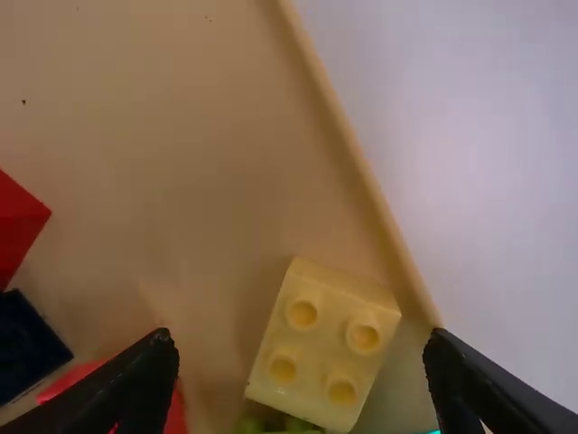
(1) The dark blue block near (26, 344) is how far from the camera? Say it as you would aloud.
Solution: eleven centimetres
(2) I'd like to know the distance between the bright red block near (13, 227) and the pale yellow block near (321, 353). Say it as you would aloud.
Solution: ten centimetres
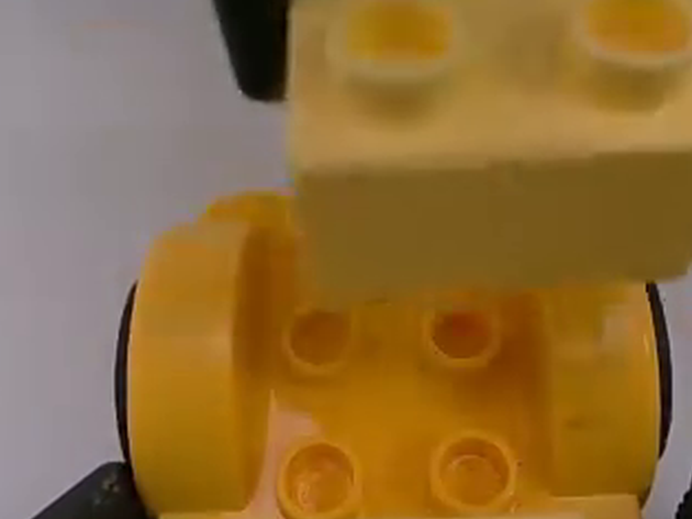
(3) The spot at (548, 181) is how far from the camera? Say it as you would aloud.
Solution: six centimetres
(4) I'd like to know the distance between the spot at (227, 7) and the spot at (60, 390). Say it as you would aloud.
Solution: eight centimetres
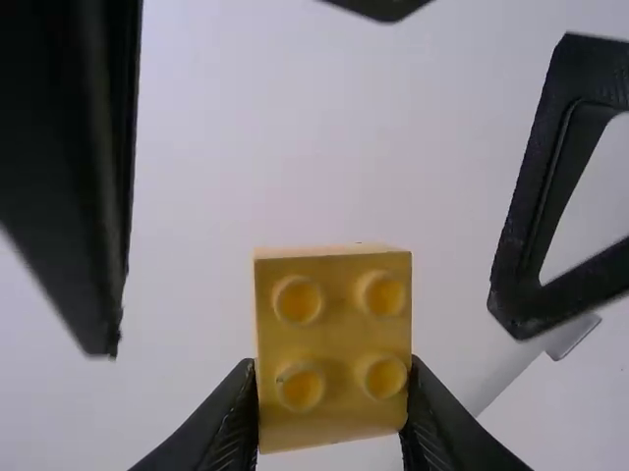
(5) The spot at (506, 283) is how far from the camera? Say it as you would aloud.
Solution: ten centimetres
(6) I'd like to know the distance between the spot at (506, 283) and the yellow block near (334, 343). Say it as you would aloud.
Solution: six centimetres
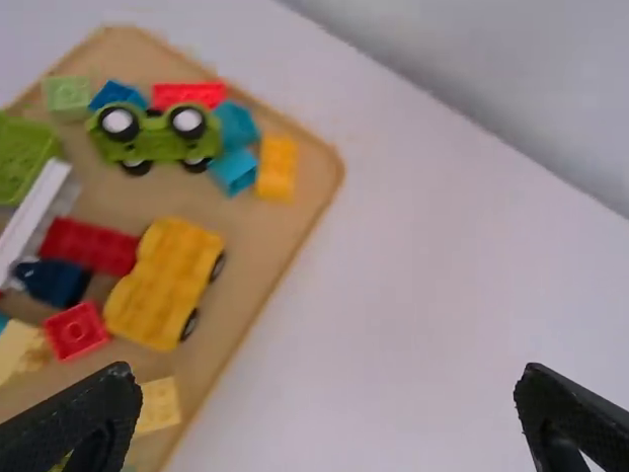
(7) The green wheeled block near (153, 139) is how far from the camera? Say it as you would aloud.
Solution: thirty centimetres
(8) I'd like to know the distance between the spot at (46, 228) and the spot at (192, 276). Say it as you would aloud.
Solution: eleven centimetres
